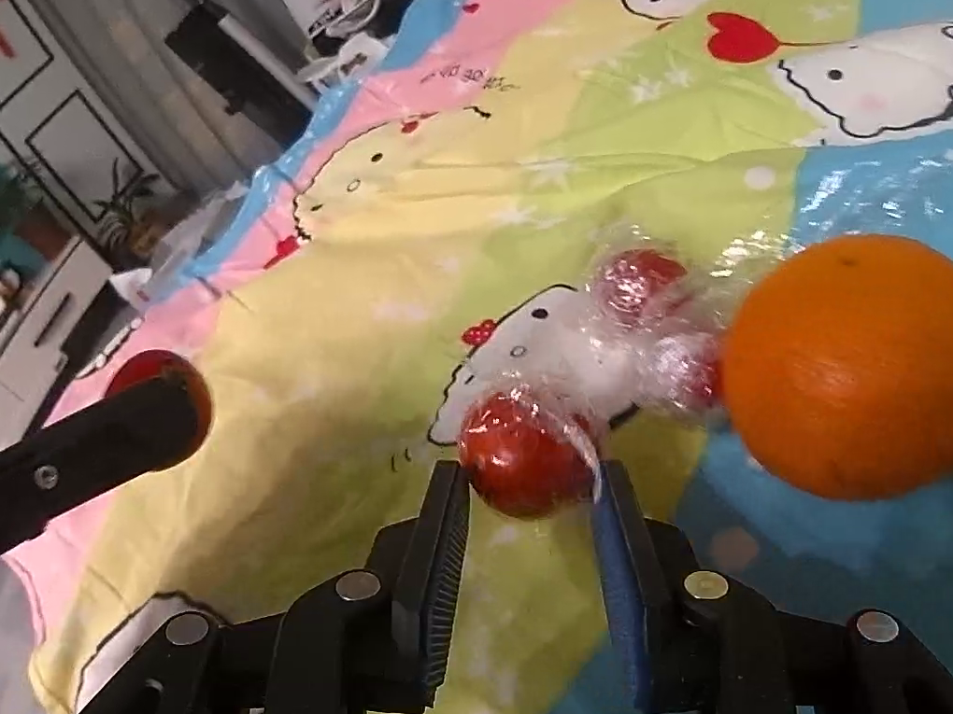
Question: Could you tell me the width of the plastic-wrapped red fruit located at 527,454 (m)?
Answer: 0.029 m

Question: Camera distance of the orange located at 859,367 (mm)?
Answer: 95 mm

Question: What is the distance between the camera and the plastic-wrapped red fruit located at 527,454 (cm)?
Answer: 11.7 cm

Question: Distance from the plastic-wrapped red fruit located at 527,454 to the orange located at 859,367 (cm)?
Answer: 6.8 cm

